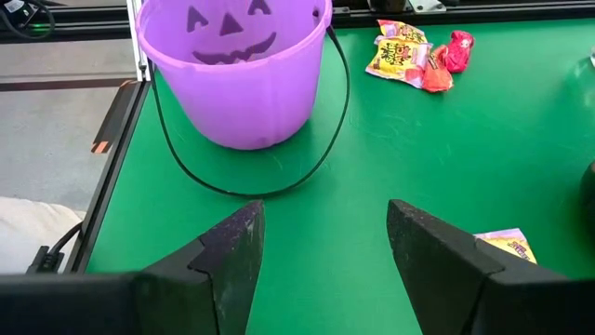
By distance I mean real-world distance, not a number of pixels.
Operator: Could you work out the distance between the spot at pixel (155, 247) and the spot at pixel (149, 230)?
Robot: 2.0 centimetres
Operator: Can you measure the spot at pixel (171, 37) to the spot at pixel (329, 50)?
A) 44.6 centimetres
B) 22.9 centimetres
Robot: B
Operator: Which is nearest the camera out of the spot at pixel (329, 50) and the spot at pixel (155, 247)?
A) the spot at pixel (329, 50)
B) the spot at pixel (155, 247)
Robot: B
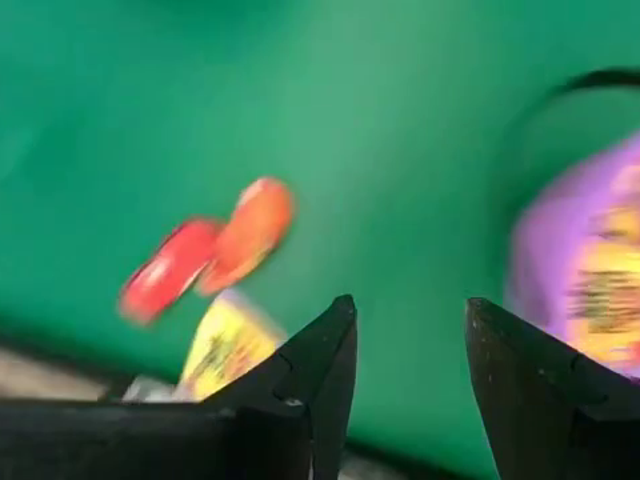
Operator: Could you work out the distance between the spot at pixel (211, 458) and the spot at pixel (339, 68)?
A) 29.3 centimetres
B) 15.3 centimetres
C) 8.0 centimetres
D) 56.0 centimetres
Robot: A
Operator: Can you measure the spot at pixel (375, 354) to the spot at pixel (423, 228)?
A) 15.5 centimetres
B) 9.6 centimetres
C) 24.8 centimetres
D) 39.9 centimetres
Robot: B
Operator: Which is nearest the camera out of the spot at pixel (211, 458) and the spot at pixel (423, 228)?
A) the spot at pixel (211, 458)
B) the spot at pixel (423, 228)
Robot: A
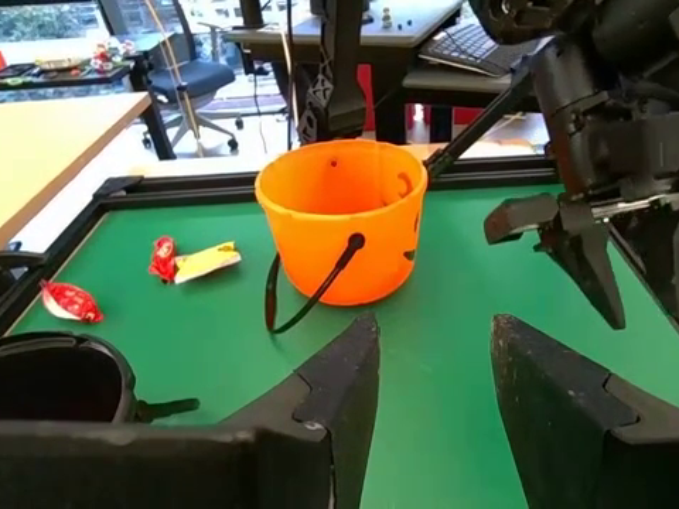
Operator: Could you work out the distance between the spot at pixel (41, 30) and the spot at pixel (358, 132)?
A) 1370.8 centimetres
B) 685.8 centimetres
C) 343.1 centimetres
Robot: C
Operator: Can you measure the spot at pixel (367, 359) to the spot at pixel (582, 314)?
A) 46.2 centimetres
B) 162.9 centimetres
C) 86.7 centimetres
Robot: A
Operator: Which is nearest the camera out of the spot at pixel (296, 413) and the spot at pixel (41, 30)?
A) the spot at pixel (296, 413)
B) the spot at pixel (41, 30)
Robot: A
